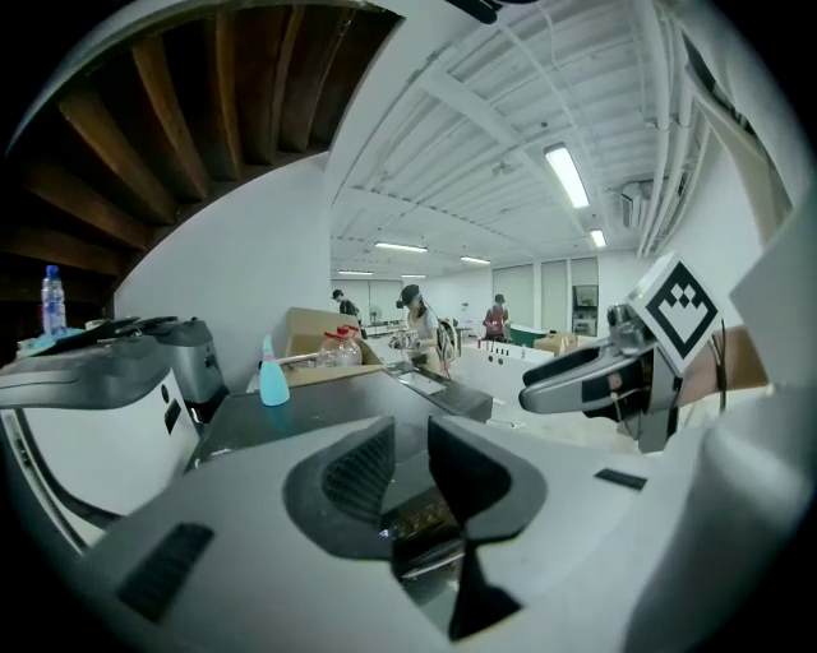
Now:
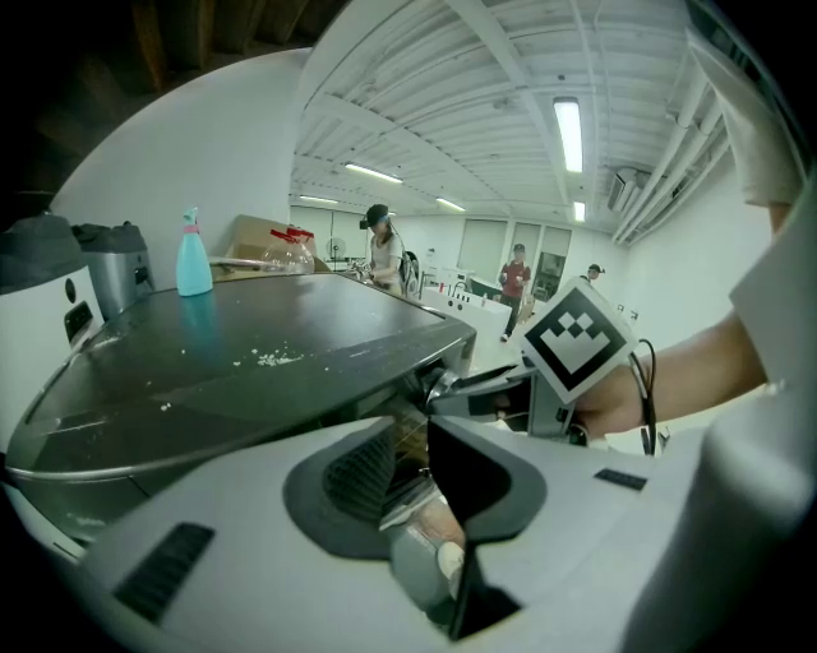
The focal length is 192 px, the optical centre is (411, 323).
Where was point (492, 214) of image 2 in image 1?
[516, 260]
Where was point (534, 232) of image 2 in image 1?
[561, 268]
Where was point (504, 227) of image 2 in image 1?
[531, 270]
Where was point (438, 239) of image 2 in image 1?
[469, 293]
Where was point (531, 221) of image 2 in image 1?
[556, 258]
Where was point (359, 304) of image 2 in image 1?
[405, 415]
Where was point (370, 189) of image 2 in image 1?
[400, 258]
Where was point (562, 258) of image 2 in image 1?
[594, 286]
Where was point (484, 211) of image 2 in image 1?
[508, 259]
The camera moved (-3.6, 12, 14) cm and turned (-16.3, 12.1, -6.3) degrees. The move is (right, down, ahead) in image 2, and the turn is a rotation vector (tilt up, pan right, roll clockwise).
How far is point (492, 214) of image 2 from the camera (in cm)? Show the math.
In image 1: (516, 260)
Lens distortion: too large to triangulate
Estimated depth ≈ 509.7 cm
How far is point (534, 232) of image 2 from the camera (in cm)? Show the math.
In image 1: (561, 268)
Lens distortion: too large to triangulate
Estimated depth ≈ 479.4 cm
